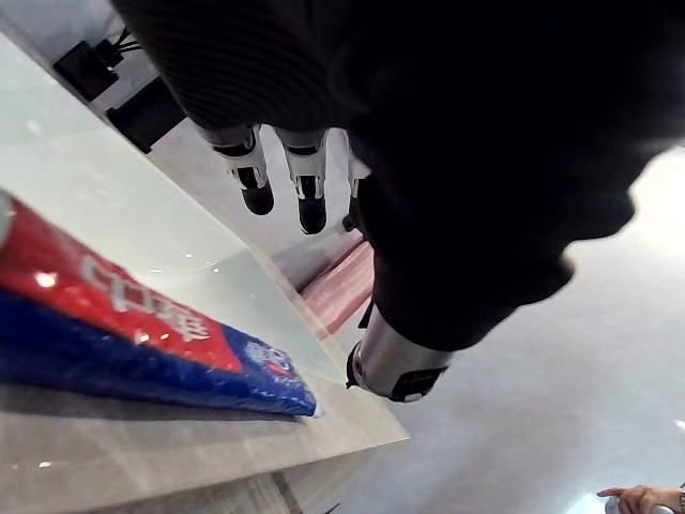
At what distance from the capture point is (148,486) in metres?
0.067

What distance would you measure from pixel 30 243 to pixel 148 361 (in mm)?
32

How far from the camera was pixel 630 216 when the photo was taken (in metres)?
0.063

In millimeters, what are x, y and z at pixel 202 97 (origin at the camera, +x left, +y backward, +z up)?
(38, -82, 43)

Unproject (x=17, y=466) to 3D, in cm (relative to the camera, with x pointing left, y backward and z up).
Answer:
(5.2, -4.9, -3.1)

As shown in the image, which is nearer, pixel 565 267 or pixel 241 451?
pixel 565 267

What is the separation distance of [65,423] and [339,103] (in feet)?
0.276

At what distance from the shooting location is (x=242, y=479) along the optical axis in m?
0.099

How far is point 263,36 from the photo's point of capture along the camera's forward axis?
2.43 inches

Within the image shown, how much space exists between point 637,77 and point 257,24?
6.1 cm

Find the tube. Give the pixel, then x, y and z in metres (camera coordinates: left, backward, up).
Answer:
(119,322), at (0.049, -0.068, -0.012)

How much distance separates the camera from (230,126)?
0.311 ft

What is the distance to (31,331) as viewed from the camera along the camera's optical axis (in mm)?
54

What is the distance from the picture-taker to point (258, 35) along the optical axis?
2.42 inches

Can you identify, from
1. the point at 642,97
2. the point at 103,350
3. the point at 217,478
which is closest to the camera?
the point at 642,97

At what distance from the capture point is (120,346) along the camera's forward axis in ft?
0.217

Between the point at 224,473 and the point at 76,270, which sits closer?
the point at 76,270
